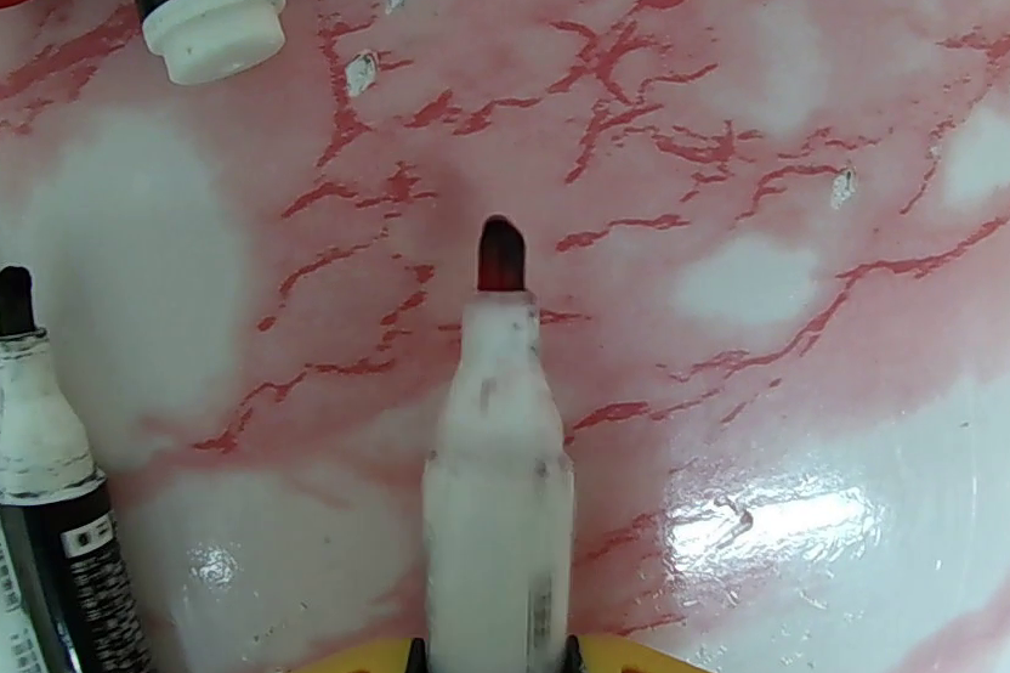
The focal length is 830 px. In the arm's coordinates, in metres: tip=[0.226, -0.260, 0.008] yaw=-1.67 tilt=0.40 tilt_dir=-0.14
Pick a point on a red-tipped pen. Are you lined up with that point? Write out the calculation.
Red-tipped pen: pixel (499, 475)
Going straight down, the gripper lands at: (452, 639)
Error right in the image ≈ 0.004 m
Error up in the image ≈ 0.027 m
Image right, in the arm's axes = (cos(yaw), sin(yaw)) = (cos(-1.67), sin(-1.67)) = (-0.099, -0.995)
Image up, in the arm's axes = (-sin(yaw), cos(yaw)) = (0.995, -0.099)
Move = error right × image right + error up × image up = 0.004 × (-0.099, -0.995) + 0.027 × (0.995, -0.099) = (0.026, -0.007) m
Goal = tip + move = (0.226, -0.260) + (0.026, -0.007) = (0.252, -0.267) m
Length of the move = √(0.026² + (-0.007)²) = 0.027 m
Lined up (within 0.02 m)? 0.027 ≥ 0.02, so no
